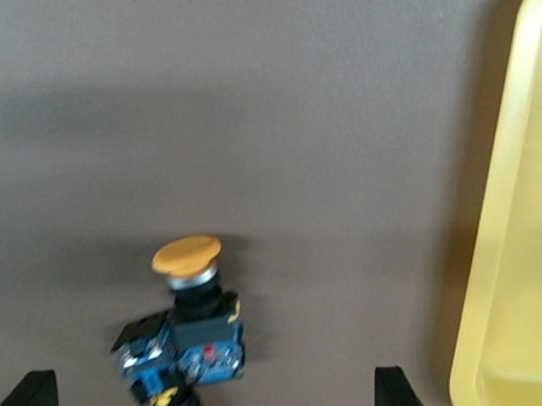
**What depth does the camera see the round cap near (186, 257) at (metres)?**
About 0.290 m.

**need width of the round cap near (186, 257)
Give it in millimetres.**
My estimate is 36 mm.

